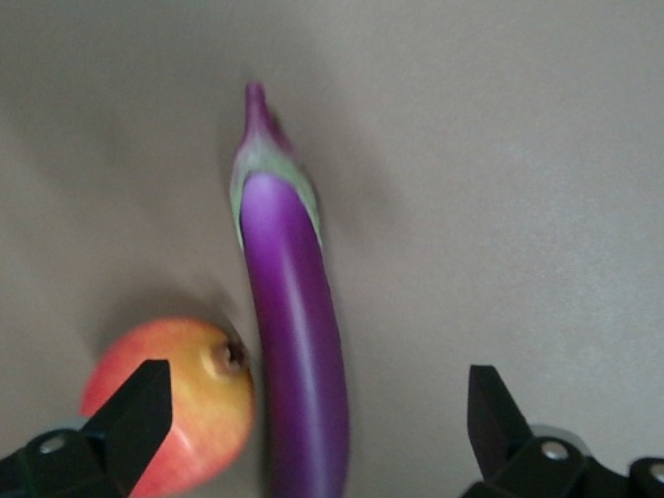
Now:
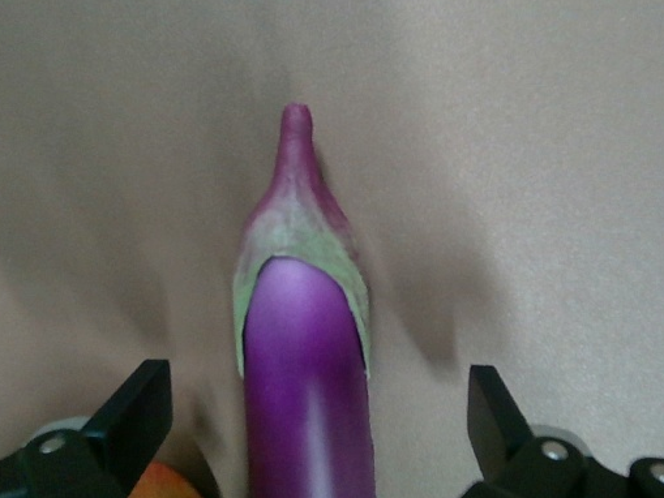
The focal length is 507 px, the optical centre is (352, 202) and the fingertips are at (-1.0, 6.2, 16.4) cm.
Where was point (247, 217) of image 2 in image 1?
[233, 151]
